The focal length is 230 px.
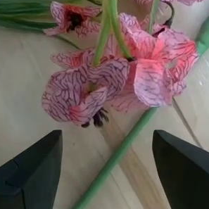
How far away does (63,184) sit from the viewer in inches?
4.76

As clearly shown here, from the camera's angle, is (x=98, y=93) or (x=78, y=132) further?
(x=78, y=132)

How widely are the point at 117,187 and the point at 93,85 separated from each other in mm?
69

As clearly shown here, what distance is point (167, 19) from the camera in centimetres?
14.4

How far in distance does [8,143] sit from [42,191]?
0.059m

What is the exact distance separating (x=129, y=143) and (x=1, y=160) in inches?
2.75

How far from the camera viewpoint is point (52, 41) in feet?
0.438

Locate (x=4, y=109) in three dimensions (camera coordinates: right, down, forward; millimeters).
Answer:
(-55, 3, 124)

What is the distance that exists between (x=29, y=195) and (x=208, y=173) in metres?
0.052

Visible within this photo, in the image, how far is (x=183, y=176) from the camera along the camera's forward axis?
8.4 cm

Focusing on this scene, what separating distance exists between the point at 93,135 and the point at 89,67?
0.058 metres

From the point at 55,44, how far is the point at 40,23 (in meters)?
0.015

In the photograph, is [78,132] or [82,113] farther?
[78,132]

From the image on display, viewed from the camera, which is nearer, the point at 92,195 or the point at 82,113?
the point at 82,113

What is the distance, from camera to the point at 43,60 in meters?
0.131

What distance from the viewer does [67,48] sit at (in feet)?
0.437

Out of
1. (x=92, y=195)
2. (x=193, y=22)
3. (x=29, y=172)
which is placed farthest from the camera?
(x=193, y=22)

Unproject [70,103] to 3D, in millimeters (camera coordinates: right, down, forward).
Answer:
(-12, -1, 80)

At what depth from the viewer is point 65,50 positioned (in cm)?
13.3

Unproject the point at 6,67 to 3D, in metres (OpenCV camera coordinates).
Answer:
(-0.056, -0.021, 0.128)

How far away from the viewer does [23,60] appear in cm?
13.0

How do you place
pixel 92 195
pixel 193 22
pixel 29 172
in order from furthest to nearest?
pixel 193 22
pixel 92 195
pixel 29 172

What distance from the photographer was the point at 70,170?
12.2 cm
